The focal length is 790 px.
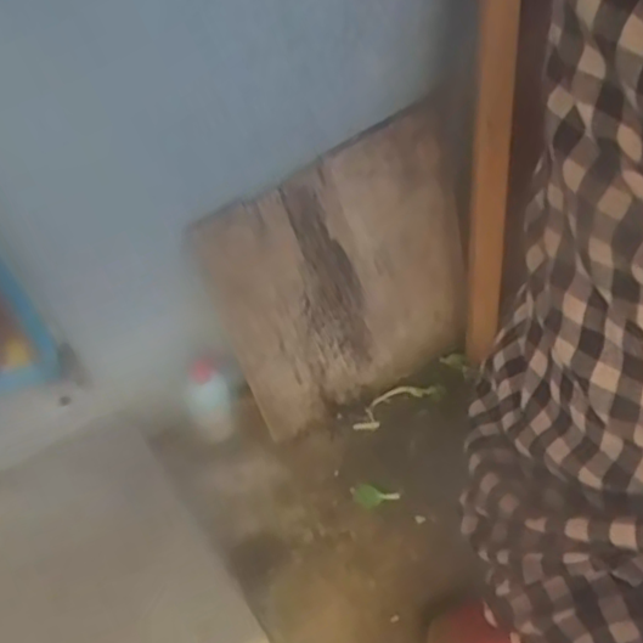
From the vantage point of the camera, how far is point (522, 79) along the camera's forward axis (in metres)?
1.01

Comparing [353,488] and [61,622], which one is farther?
[353,488]

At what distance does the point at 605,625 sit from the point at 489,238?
3.309 ft

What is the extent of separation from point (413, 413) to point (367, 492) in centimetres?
17.8

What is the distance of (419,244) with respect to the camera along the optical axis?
1.24 metres

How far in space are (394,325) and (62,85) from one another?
0.74 m

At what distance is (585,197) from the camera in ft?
0.68

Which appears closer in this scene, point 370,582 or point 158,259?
point 158,259

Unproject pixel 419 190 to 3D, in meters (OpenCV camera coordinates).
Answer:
(0.146, -0.193, 1.169)

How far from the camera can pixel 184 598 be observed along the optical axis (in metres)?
1.13

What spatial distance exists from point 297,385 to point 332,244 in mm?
238

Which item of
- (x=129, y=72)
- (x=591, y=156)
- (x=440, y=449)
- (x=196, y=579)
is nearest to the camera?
(x=591, y=156)

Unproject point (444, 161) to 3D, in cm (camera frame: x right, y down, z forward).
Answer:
(18.2, -23.6, 116.7)

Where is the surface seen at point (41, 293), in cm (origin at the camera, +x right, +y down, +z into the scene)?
(-32.7, -3.2, 95.0)

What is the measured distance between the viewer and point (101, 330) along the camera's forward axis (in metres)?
1.04

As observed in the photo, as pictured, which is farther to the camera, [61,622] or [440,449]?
[440,449]

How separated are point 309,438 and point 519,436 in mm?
1015

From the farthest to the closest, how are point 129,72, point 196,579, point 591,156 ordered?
1. point 196,579
2. point 129,72
3. point 591,156

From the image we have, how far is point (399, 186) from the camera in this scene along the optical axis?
3.752 feet

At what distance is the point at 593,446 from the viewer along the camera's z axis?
24.2 centimetres

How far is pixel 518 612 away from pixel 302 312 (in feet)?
3.02

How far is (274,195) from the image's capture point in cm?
103.2

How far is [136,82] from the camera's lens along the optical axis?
0.74 meters
